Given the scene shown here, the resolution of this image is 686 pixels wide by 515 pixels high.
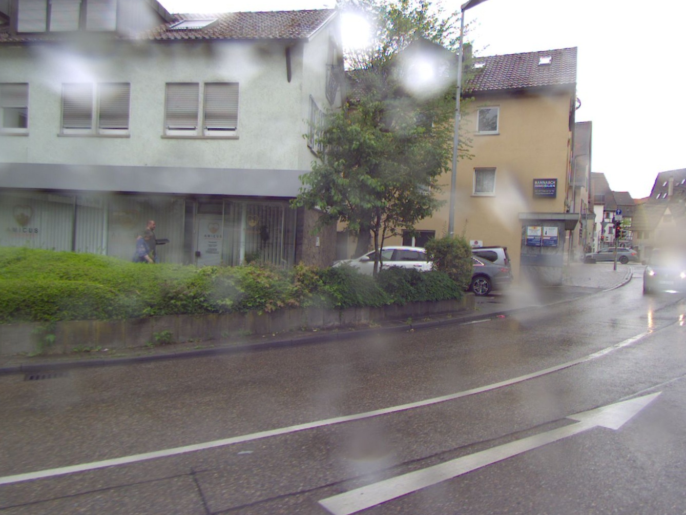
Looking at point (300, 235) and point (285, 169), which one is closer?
point (285, 169)

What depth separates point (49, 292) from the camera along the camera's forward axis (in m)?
7.25

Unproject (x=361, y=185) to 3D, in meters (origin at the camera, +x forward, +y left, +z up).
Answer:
(10.49, -0.38, 1.43)

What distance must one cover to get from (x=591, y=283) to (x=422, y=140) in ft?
47.7

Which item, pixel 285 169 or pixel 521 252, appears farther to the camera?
pixel 521 252

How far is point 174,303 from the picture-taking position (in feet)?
26.8

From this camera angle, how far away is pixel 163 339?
8042 millimetres

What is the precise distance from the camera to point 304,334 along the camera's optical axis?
926cm

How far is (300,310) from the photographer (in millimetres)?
9483

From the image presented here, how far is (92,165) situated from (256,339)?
808cm

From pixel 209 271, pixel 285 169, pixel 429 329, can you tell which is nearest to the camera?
pixel 209 271

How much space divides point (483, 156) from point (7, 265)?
2091 cm

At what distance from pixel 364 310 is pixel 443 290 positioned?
8.90ft

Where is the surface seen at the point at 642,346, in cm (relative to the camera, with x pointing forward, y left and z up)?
(867, -508, -145)

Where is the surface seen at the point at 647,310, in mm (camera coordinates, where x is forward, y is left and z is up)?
(22381, -13331, -2198)

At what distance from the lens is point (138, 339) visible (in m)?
7.82

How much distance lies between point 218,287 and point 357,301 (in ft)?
9.85

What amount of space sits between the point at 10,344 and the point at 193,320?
2579 mm

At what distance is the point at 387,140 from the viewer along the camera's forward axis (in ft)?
36.7

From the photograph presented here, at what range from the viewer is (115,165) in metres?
13.4

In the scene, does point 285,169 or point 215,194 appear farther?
point 215,194

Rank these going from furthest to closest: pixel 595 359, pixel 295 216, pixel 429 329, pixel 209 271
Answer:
pixel 295 216
pixel 429 329
pixel 209 271
pixel 595 359

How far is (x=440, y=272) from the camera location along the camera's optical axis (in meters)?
12.3
